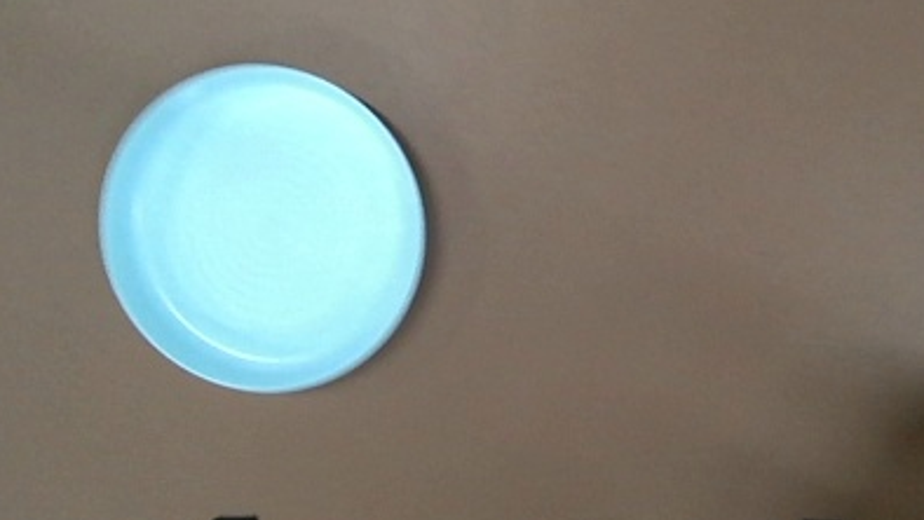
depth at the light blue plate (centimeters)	52.4
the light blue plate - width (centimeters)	18.7
